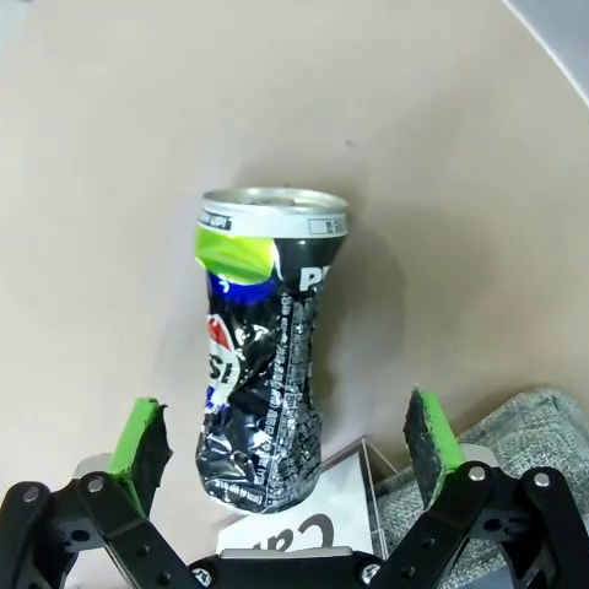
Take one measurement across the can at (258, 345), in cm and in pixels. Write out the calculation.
Real size ~ 13.8 cm
Endpoints: (240, 509), (276, 187)
Size in pixels = sqrt((276 - 240)**2 + (509 - 187)**2) = 324 px
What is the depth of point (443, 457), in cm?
10.4
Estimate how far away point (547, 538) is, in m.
0.070
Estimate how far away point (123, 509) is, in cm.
8.6
